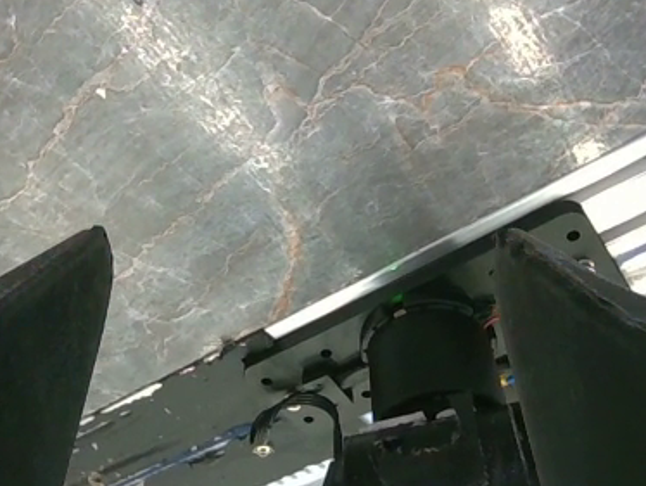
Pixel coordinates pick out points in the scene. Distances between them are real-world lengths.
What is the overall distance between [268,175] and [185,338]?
118 millimetres

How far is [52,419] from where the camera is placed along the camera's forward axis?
4.67 inches

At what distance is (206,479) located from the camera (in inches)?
17.76

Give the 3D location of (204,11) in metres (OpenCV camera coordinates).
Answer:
(-0.047, -0.092, 0.260)

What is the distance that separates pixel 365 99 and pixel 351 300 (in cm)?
11.7

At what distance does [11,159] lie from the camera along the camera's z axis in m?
0.304

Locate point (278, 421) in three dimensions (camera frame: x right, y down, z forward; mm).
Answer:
(-26, 101, 398)

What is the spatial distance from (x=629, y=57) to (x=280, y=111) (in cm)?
14.7

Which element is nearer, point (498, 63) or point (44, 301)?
point (44, 301)

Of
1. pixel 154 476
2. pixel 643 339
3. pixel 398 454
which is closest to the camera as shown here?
pixel 643 339

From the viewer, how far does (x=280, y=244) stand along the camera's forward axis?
0.335 meters

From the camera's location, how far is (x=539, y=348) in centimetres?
12.2

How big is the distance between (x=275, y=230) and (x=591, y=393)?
23.8cm

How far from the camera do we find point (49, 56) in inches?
10.72

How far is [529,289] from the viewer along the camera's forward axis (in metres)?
0.128

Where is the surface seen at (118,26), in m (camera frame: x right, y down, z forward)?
(-0.083, -0.088, 0.264)

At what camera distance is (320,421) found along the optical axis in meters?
0.397

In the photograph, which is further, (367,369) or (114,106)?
(367,369)

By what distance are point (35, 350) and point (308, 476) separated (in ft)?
1.205

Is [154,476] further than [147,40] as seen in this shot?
Yes

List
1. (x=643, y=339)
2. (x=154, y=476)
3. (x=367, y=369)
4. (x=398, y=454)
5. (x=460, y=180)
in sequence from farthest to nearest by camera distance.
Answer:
(x=154, y=476) > (x=367, y=369) > (x=460, y=180) > (x=398, y=454) > (x=643, y=339)

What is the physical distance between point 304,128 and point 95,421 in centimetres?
24.3

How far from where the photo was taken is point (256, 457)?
435 mm
